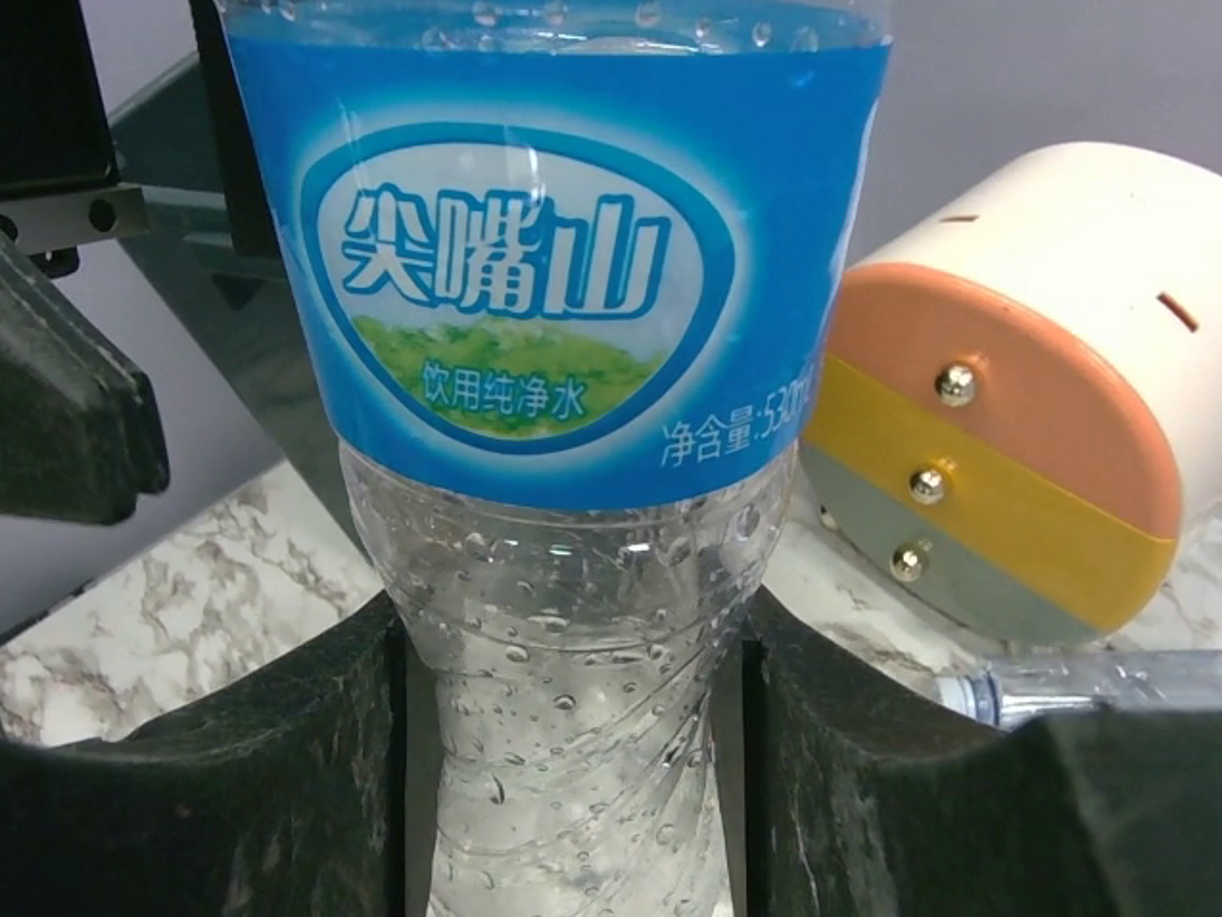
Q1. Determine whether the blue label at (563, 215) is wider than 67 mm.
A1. No.

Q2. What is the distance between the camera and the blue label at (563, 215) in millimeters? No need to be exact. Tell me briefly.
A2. Roughly 63 mm.

